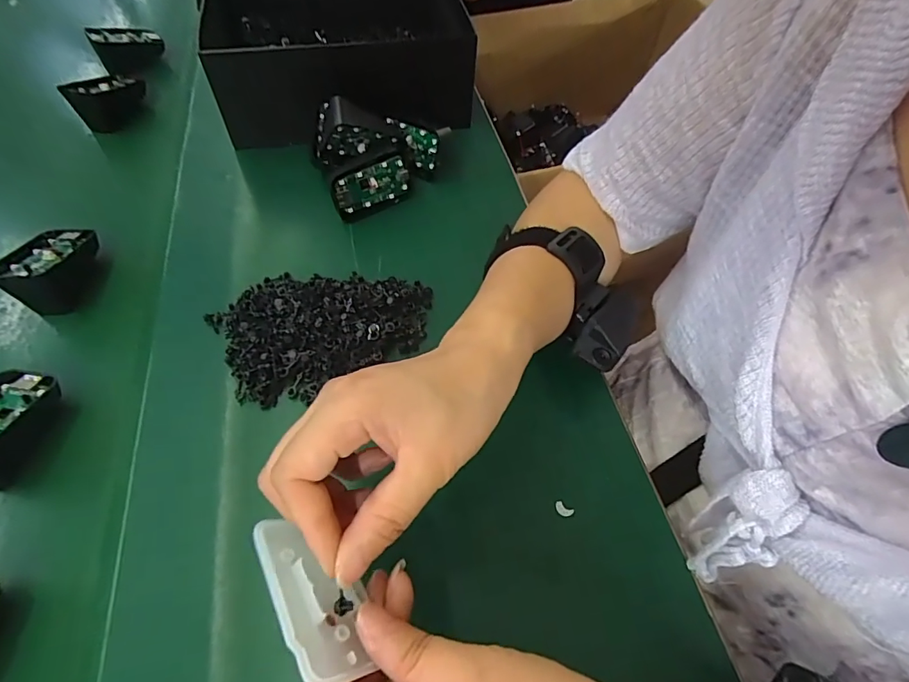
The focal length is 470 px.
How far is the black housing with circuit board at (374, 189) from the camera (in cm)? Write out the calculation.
Edges: (332, 200), (408, 167)
Actual span ≈ 6.9 cm
Apparent span = √((408 - 332)² + (200 - 167)²) = 83 px
Distance = focal length · actual span / apparent span = 470 · 6.9 / 83 = 39.1 cm
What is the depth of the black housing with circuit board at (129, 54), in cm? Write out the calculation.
Edges: (89, 42), (164, 44)
Actual span ≈ 8.4 cm
Apparent span = √((164 - 89)² + (44 - 42)²) = 75 px
Distance = focal length · actual span / apparent span = 470 · 8.4 / 75 = 52.6 cm
